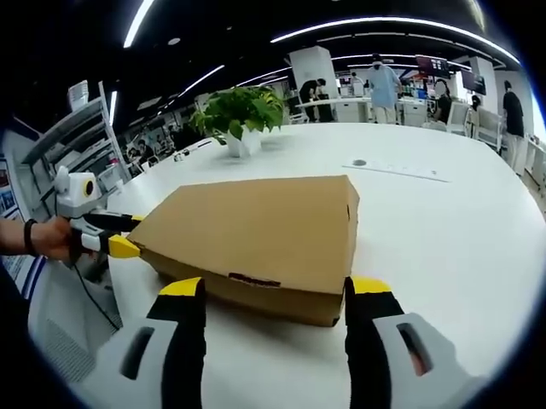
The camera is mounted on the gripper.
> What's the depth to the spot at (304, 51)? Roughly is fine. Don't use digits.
three hundred ninety-two centimetres
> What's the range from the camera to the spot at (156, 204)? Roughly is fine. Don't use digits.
fifty-three centimetres
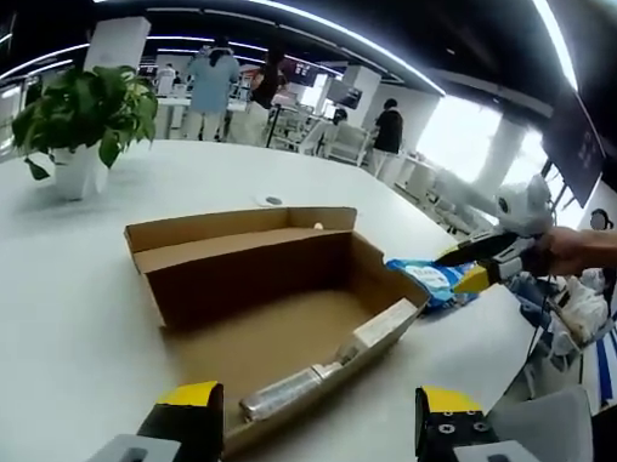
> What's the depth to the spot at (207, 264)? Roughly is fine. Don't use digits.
twenty-three centimetres
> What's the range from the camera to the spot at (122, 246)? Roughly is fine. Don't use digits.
thirty-two centimetres
